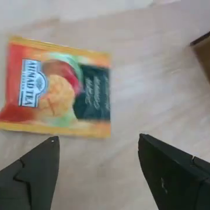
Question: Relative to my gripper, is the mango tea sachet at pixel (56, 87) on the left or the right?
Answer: left

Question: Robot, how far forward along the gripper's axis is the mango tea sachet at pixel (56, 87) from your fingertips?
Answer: around 27 mm

